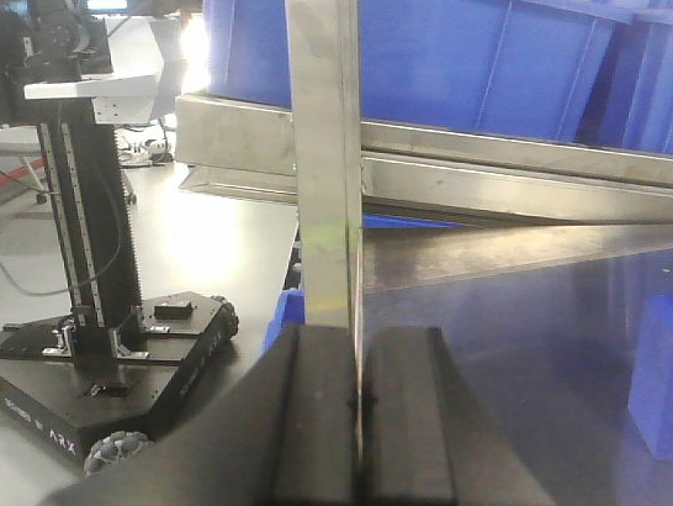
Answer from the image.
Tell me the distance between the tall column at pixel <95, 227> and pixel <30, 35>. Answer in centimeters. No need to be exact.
45 cm.
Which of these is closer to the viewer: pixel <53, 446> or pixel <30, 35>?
Pixel <30, 35>.
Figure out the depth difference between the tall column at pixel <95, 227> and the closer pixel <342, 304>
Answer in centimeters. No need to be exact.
83 cm.
